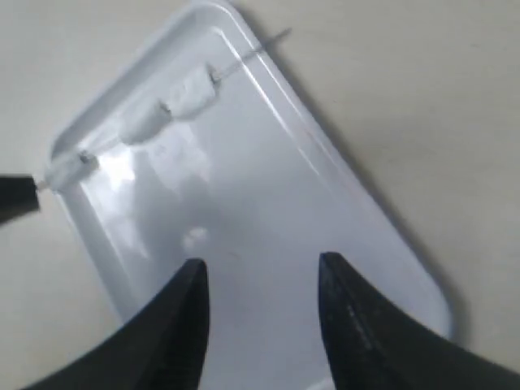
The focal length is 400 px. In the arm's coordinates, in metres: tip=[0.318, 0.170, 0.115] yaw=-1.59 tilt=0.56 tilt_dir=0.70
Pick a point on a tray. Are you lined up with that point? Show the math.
Tray: at (242, 187)
Spot straight below the gripper: (340, 246)
Offset right in the picture ≈ -0.067 m
Offset up in the picture ≈ 0.035 m
Picture right, in the arm's axes = (cos(yaw), sin(yaw)) = (cos(-1.59), sin(-1.59)) = (-0.019, -1.000)
Picture up, in the arm's axes = (-sin(yaw), cos(yaw)) = (1.000, -0.019)
Move = offset right × picture right + offset up × picture up = -0.067 × (-0.019, -1.000) + 0.035 × (1.000, -0.019) = (0.036, 0.066) m
Goal = tip + move = (0.318, 0.170) + (0.036, 0.066) = (0.354, 0.236) m
Length of the move = √(0.036² + 0.066²) = 0.075 m
Lined up (within 0.02 m)? 0.075 ≥ 0.02, so no
